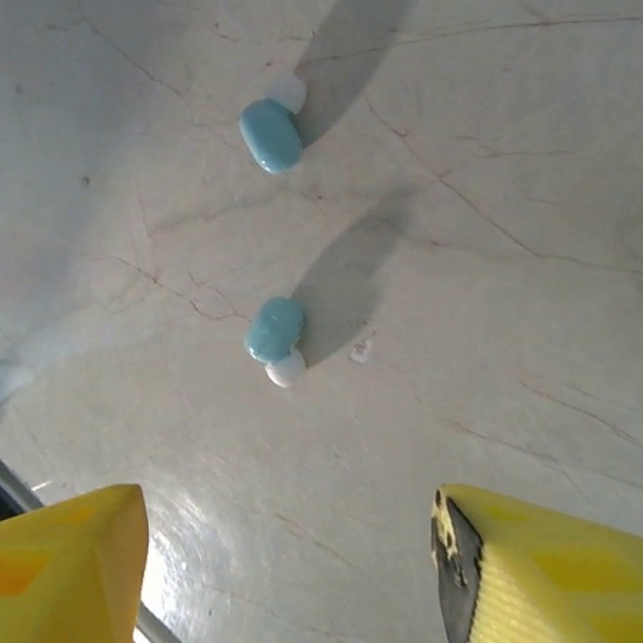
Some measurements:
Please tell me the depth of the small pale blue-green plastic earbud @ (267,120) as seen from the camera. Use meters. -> 0.156
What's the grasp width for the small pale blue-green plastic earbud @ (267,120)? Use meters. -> 0.015
